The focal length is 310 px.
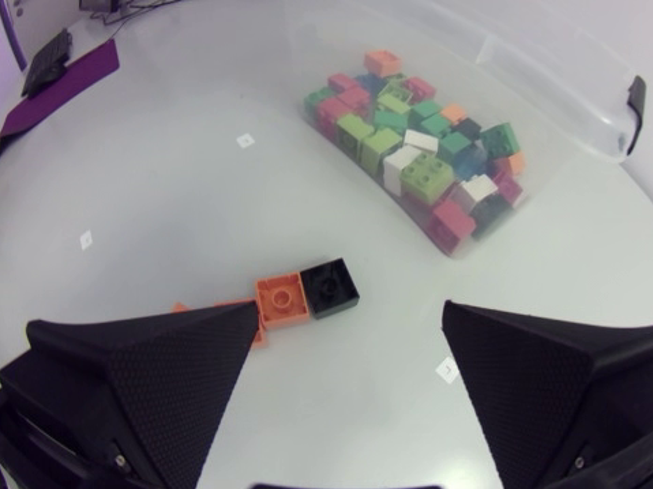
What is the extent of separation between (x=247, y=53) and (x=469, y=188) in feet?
1.312

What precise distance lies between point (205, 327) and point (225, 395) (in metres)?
0.026

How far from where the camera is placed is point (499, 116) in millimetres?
119

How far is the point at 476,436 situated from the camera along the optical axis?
0.175m

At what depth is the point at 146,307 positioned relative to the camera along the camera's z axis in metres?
0.219

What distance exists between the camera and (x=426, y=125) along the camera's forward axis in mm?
170

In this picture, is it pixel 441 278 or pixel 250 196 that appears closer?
pixel 441 278

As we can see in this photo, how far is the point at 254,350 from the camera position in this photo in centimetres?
20.8

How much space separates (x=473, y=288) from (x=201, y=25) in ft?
2.140

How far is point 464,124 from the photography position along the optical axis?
14.3 centimetres

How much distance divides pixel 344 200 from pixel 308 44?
0.140 m

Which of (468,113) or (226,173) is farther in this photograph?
(226,173)

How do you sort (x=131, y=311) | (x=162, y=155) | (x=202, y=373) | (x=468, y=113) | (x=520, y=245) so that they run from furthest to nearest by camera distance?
1. (x=162, y=155)
2. (x=520, y=245)
3. (x=131, y=311)
4. (x=468, y=113)
5. (x=202, y=373)

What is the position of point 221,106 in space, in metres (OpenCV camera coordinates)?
(-0.129, -0.162, 0.331)

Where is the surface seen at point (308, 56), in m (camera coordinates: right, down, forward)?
(-0.018, -0.160, 0.230)

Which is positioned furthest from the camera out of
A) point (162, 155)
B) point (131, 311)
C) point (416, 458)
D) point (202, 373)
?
point (162, 155)

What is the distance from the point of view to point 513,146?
123 millimetres

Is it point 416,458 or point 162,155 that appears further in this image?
point 162,155

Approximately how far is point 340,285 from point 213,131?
22.6cm

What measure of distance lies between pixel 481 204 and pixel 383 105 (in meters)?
0.093

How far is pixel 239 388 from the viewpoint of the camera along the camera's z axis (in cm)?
19.5

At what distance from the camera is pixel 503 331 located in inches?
2.50

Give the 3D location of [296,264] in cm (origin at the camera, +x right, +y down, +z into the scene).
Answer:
(-2.3, 1.6, 23.9)
